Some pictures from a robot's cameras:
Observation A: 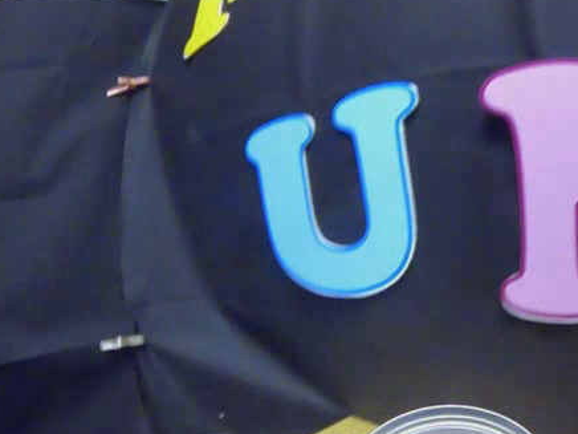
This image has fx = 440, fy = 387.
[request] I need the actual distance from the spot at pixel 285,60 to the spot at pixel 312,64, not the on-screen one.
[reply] 63 millimeters
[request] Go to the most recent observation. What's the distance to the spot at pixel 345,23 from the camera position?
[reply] 521 millimeters
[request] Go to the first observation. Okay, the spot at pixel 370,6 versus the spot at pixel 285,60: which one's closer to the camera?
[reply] the spot at pixel 370,6
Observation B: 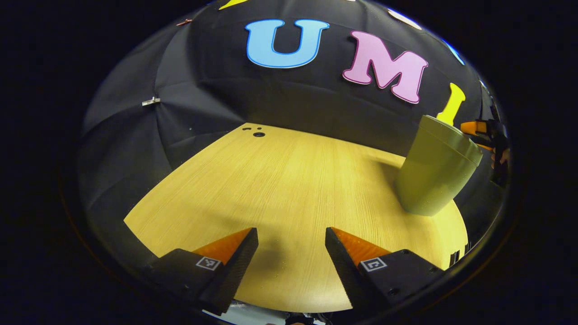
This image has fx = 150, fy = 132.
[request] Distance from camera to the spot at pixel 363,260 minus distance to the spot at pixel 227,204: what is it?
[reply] -205 millimeters
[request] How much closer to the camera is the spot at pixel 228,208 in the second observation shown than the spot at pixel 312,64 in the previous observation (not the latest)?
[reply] 298 millimeters
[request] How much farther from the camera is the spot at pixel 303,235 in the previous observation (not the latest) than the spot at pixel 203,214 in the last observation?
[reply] 368 millimeters
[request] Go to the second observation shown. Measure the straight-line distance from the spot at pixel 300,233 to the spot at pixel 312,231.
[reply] 23 millimeters
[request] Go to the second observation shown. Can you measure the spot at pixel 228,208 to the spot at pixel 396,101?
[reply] 714 millimeters
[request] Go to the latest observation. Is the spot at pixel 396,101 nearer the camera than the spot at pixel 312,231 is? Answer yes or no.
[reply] no
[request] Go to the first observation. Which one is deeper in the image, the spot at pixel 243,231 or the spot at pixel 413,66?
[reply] the spot at pixel 243,231
